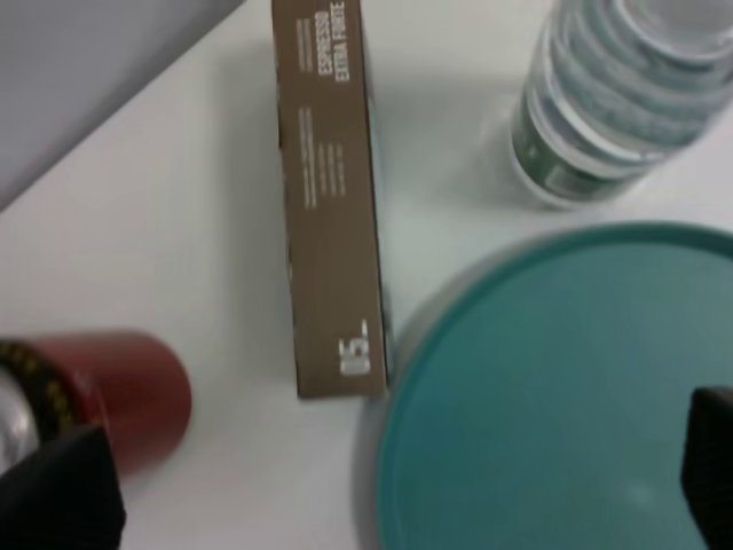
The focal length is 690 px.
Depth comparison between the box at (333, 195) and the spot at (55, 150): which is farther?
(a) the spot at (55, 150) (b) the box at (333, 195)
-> a
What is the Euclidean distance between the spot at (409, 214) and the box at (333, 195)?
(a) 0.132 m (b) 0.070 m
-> b
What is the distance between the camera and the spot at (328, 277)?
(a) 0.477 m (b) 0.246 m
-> b
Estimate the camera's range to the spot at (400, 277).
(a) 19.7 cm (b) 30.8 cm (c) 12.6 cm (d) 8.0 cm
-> b
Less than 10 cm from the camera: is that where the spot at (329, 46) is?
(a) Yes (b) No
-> b
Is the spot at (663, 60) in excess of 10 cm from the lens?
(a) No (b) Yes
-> b
